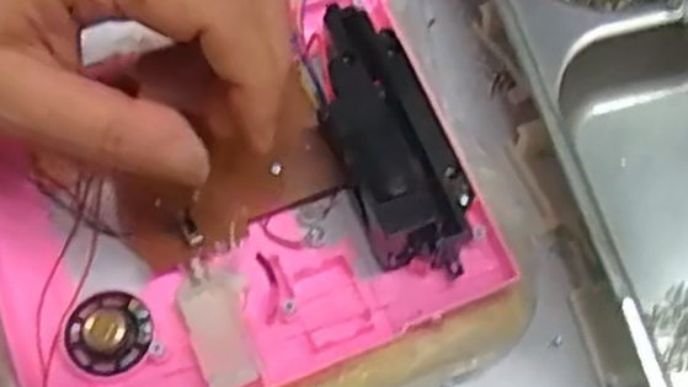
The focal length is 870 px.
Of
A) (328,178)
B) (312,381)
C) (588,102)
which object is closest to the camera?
(312,381)

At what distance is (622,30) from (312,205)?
0.14 metres

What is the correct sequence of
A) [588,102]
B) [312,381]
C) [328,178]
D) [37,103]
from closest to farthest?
[37,103] < [312,381] < [328,178] < [588,102]

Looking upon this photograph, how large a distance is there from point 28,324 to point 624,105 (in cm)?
23.7

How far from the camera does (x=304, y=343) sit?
0.964 ft

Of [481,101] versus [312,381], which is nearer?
[312,381]

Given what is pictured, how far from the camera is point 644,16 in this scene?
1.090ft

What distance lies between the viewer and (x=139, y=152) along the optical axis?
0.24 m

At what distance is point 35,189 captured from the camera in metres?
0.31

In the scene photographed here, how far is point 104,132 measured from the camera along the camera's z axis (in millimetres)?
240

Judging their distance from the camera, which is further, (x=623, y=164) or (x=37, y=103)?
(x=623, y=164)

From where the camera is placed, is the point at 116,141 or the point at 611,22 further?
the point at 611,22

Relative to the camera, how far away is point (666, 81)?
0.35 metres

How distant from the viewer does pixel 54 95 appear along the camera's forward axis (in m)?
0.24

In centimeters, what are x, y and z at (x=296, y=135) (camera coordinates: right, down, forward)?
(-1.7, -2.1, 31.4)

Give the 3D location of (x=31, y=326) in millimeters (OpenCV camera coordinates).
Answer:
(-102, 44, 289)

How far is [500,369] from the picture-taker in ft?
1.04

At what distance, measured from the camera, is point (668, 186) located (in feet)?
1.12

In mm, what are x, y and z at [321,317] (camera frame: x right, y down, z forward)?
(-7, 42, 295)

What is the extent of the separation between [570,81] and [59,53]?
190mm

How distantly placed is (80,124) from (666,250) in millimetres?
220

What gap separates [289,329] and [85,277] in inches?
2.87
